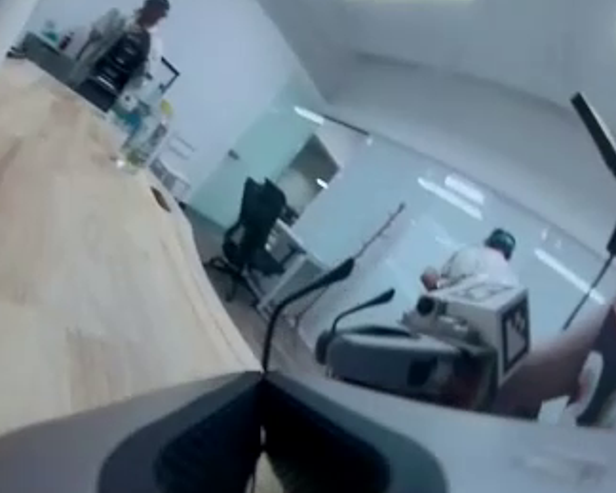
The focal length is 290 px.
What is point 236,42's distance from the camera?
115.46 inches

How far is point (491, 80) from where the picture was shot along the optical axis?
2962 millimetres

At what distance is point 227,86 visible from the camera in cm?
315.6

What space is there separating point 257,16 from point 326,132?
6.662 feet

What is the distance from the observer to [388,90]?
388.1 cm

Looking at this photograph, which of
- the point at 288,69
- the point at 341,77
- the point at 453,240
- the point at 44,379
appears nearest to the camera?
the point at 44,379

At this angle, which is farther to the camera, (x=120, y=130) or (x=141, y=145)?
(x=120, y=130)

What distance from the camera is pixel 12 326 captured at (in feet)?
0.400

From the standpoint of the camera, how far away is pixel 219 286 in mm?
2566

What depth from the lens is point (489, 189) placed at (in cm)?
281.9

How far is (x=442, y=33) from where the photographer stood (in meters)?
2.811

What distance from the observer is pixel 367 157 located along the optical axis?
3.658 metres

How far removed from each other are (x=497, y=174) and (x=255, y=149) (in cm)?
302.2

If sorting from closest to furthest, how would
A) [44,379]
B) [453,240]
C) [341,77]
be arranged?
1. [44,379]
2. [453,240]
3. [341,77]

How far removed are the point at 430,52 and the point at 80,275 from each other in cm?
433.8

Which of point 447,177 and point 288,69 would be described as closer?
point 447,177

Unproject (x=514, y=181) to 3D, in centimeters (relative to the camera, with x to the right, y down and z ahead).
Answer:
(214.2, -63.0, 268.7)

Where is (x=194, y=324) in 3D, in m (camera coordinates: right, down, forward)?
(-0.130, 0.093, 0.312)

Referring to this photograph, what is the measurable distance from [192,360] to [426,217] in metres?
3.167

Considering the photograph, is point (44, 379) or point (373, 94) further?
point (373, 94)

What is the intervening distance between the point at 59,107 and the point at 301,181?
3932mm

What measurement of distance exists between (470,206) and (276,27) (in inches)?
124.80

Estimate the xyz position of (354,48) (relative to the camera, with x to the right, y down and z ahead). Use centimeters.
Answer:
(83.3, -309.7, 401.2)
